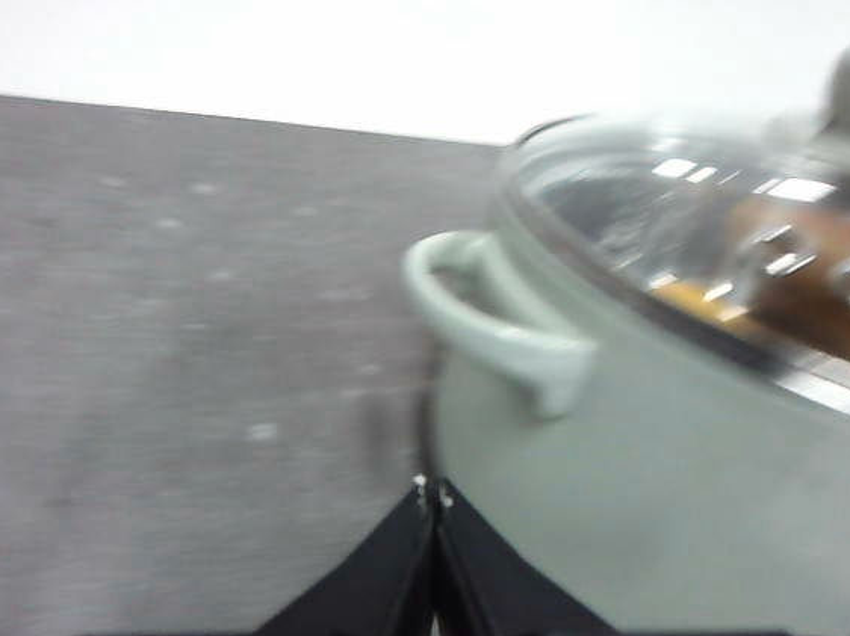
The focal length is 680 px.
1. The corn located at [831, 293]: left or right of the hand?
right
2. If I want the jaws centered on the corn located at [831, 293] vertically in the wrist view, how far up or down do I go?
up by 2.7 cm
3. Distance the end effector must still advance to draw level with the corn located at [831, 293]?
5.5 cm
